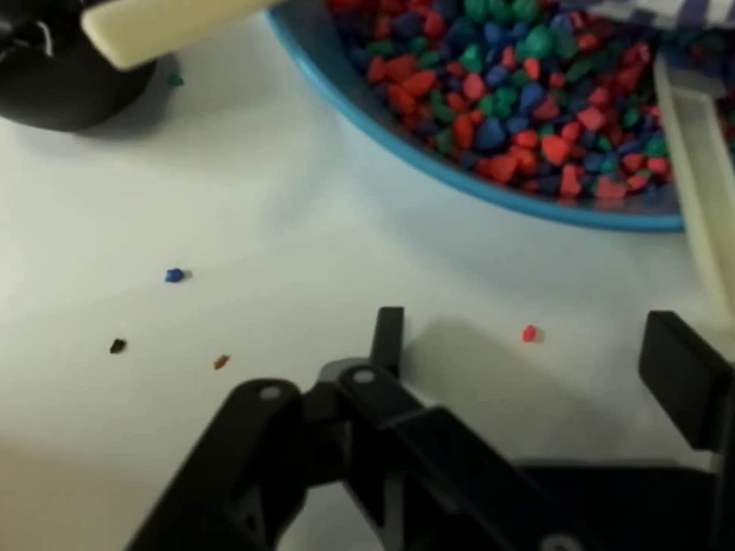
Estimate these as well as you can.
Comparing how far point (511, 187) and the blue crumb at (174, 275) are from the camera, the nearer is point (511, 187).
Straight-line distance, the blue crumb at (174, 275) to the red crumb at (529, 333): 109mm.
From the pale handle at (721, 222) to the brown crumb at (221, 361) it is 136mm.
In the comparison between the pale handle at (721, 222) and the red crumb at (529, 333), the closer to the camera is the pale handle.
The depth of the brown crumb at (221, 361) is 172mm.
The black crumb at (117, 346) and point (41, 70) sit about 78mm from each other.
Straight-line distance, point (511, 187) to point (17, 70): 128mm.
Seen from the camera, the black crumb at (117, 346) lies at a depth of 176mm.
